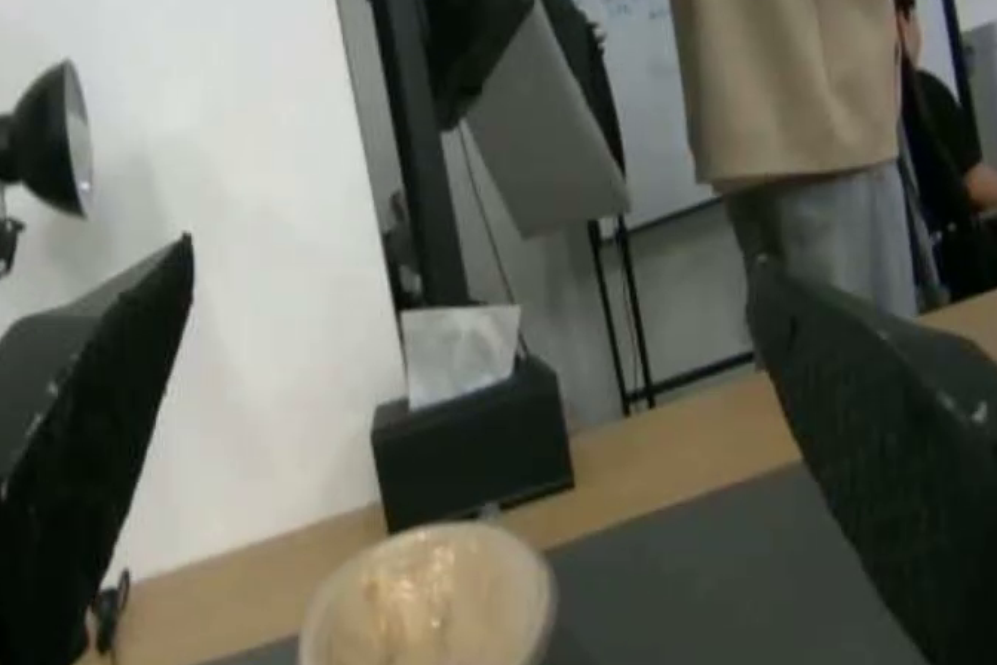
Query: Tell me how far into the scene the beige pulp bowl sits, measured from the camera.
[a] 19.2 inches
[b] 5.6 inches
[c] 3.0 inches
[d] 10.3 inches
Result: [a] 19.2 inches
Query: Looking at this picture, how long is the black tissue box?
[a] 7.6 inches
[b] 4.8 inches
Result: [a] 7.6 inches
